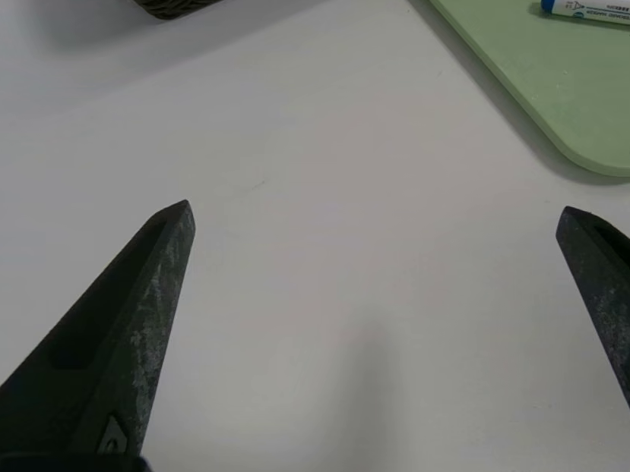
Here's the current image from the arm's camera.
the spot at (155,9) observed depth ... 0.352 metres.
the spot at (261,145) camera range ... 0.289 metres.
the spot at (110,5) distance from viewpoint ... 0.387 metres.
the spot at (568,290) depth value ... 0.215 metres.
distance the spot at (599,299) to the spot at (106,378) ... 0.096 metres.
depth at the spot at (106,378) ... 0.073 metres.
